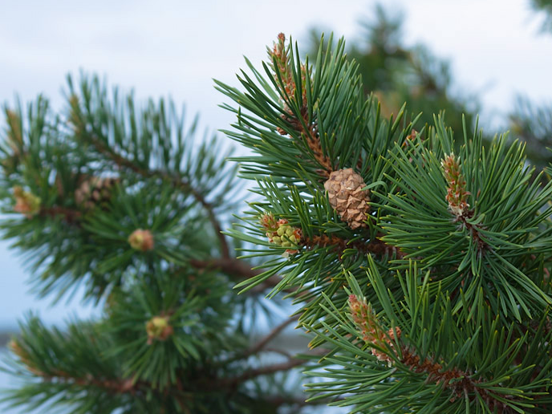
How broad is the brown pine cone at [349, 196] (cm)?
Approx. 2.6cm
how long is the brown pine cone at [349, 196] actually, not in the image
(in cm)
Approx. 3.9cm
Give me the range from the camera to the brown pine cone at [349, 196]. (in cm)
Approx. 66.1cm
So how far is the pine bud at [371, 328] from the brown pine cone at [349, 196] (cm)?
Approx. 9.4cm
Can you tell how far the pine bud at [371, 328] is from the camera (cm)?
Approx. 61.3cm
